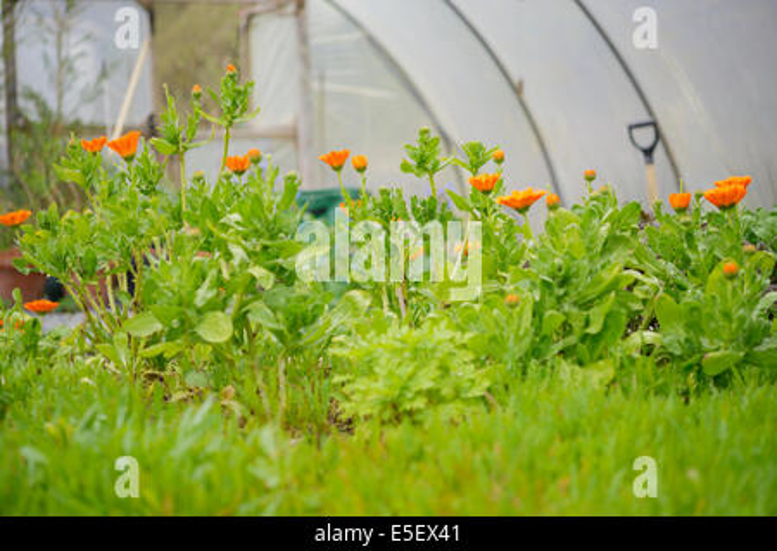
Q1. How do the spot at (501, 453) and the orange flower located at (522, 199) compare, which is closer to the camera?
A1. spot at (501, 453)

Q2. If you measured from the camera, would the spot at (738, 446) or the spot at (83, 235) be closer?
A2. spot at (738, 446)

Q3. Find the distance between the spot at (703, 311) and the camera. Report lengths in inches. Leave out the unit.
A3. 44.6

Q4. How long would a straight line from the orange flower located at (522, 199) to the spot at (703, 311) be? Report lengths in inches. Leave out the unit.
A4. 10.1

